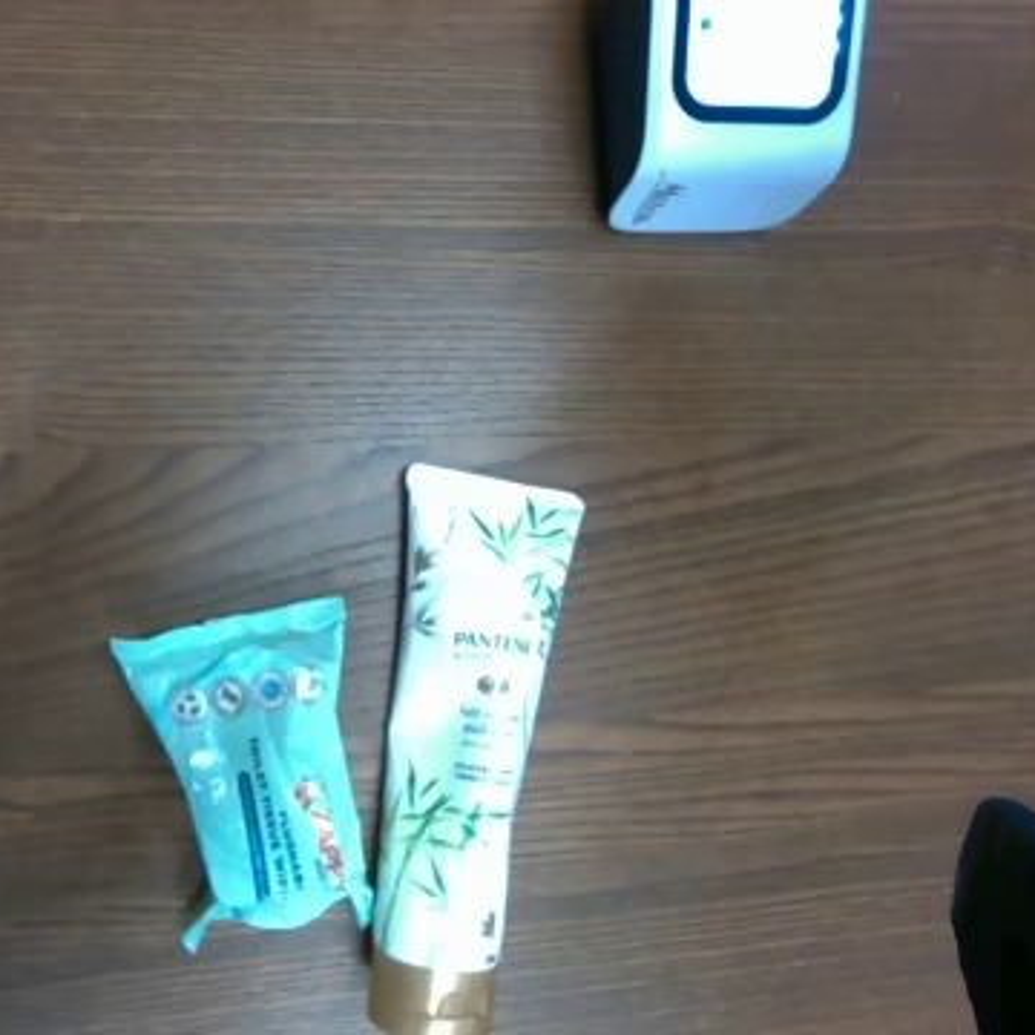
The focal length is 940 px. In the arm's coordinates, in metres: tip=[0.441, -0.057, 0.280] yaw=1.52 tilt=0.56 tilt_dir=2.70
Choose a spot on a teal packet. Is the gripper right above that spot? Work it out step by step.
Teal packet: at (234, 677)
Where the gripper would land: (291, 648)
Offset right in the image ≈ -0.021 m
Offset up in the image ≈ -0.010 m
Image right, in the arm's axes = (cos(yaw), sin(yaw)) = (cos(1.52), sin(1.52)) = (0.051, 0.999)
Image up, in the arm's axes = (-sin(yaw), cos(yaw)) = (-0.999, 0.051)
Move = offset right × image right + offset up × image up = -0.021 × (0.051, 0.999) + (-0.010) × (-0.999, 0.051) = (0.009, -0.021) m
Target = tip + move = (0.441, -0.057) + (0.009, -0.021) = (0.450, -0.078) m
Length of the move = √(0.009² + (-0.021)²) = 0.023 m
Lined up (within 0.02 m)? 0.023 ≥ 0.02, so no
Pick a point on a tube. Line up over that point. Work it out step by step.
Tube: at (490, 527)
Where the gripper would land: (291, 648)
Offset right in the image ≈ 0.077 m
Offset up in the image ≈ 0.047 m
Image right, in the arm's axes = (cos(yaw), sin(yaw)) = (cos(1.52), sin(1.52)) = (0.051, 0.999)
Image up, in the arm's axes = (-sin(yaw), cos(yaw)) = (-0.999, 0.051)
Move = offset right × image right + offset up × image up = 0.077 × (0.051, 0.999) + 0.047 × (-0.999, 0.051) = (-0.043, 0.079) m
Target = tip + move = (0.441, -0.057) + (-0.043, 0.079) = (0.398, 0.022) m
Length of the move = √((-0.043)² + 0.079²) = 0.090 m
Lined up to begin with (within 0.02 m)? 0.090 ≥ 0.02, so no
